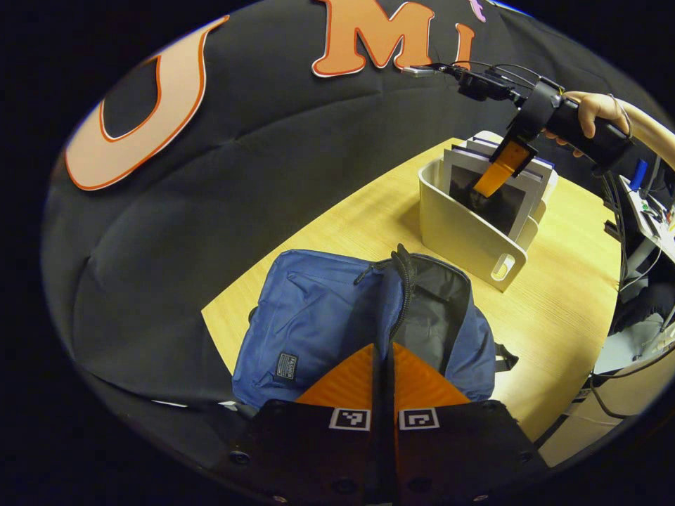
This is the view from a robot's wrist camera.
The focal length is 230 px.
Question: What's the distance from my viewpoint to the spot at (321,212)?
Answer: Approx. 53.0 cm

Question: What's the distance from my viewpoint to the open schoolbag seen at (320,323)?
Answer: Approx. 30.2 cm

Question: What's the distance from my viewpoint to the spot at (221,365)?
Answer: Approx. 44.6 cm

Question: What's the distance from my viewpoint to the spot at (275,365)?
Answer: Approx. 26.7 cm

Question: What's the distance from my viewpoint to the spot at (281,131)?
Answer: Approx. 31.3 cm

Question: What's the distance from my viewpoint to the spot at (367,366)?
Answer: Approx. 10.8 cm

